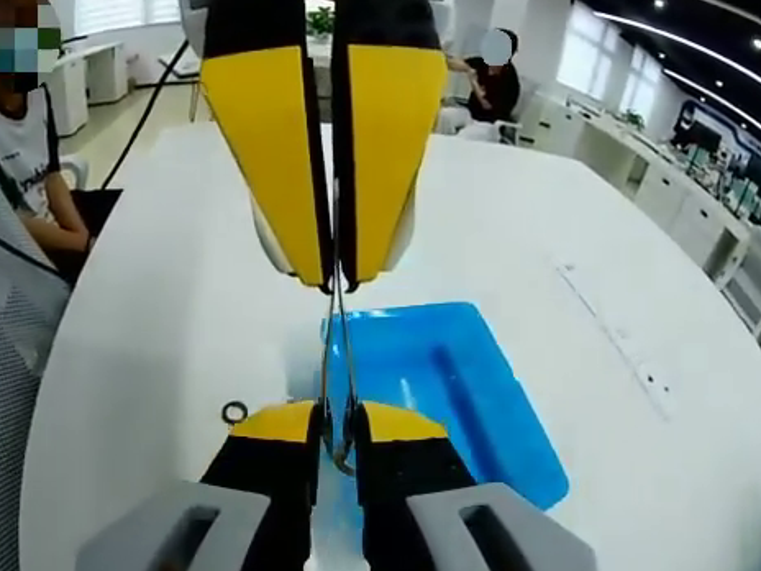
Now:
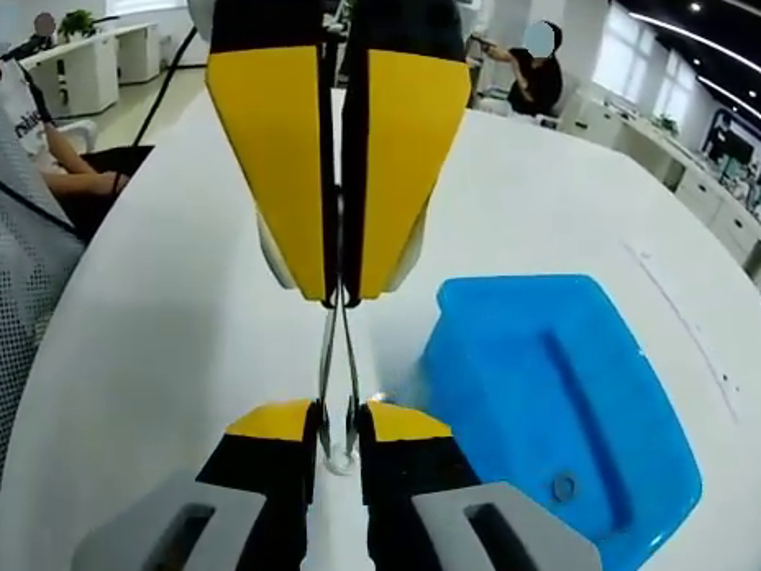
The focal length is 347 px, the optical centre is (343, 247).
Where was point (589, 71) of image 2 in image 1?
[552, 71]
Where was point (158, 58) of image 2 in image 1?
[125, 77]
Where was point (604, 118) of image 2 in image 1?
[565, 119]
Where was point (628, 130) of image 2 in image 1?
[591, 129]
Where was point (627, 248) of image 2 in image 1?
[550, 262]
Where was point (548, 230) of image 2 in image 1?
[464, 253]
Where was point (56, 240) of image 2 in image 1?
[45, 284]
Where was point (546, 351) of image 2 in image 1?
[437, 365]
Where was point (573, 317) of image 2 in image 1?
[458, 337]
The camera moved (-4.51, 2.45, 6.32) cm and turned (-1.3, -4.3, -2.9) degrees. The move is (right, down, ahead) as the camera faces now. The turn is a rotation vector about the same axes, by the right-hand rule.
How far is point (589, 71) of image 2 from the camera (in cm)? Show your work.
Match in image 1: (552, 71)
Lens distortion: too large to triangulate
Estimated depth ≈ 323.0 cm
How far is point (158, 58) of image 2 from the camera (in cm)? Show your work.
Match in image 1: (125, 77)
Lens distortion: too large to triangulate
Estimated depth ≈ 333.3 cm
